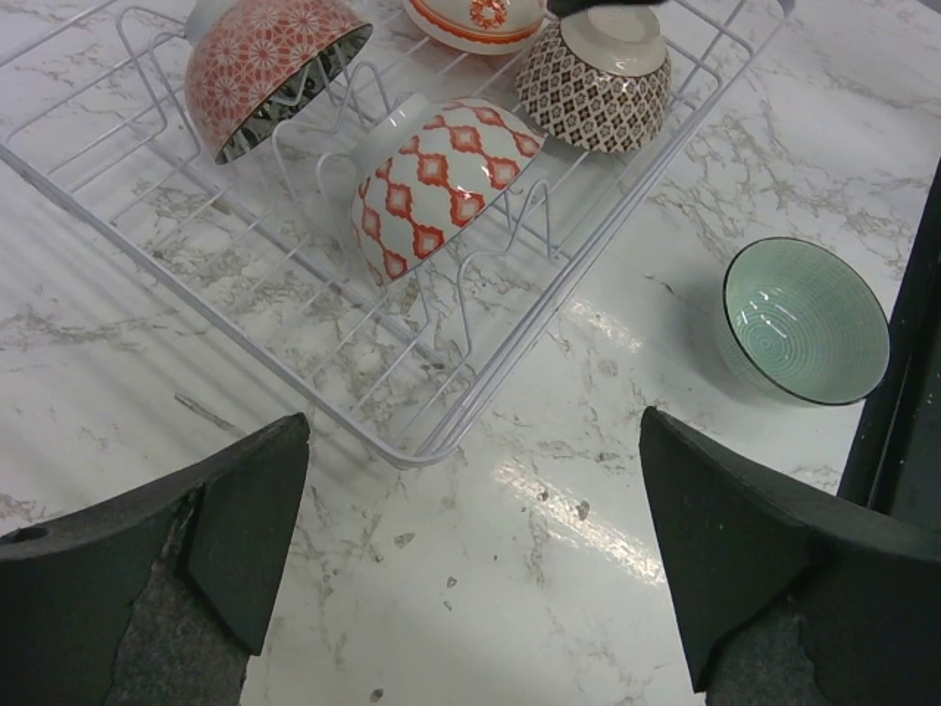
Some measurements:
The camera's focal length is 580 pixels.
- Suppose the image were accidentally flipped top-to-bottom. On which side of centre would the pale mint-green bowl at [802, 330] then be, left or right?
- Right.
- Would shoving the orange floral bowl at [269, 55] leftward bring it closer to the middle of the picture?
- No.
